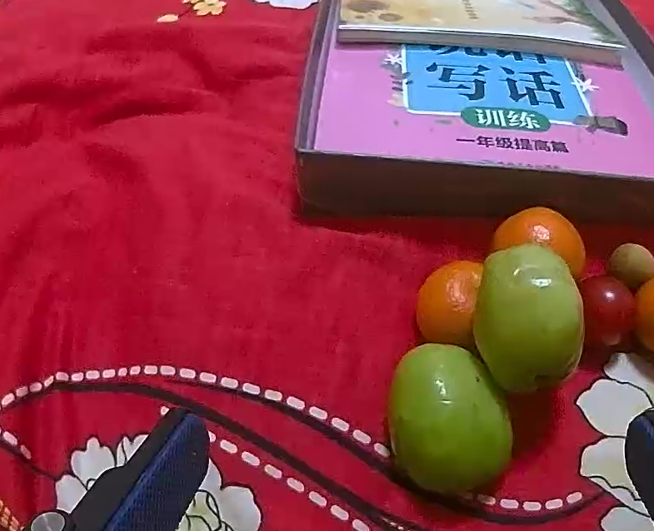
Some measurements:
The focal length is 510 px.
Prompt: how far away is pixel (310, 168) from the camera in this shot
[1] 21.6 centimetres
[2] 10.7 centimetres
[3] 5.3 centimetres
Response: 1

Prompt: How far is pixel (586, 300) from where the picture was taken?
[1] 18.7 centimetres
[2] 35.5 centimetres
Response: 1

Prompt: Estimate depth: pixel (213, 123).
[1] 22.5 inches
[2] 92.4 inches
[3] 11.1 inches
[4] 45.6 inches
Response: 3

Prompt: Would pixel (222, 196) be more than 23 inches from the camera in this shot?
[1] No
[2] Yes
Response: 1

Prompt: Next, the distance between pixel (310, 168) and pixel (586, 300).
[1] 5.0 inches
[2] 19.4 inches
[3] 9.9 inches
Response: 1

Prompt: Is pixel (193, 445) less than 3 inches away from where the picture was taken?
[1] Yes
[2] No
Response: 2

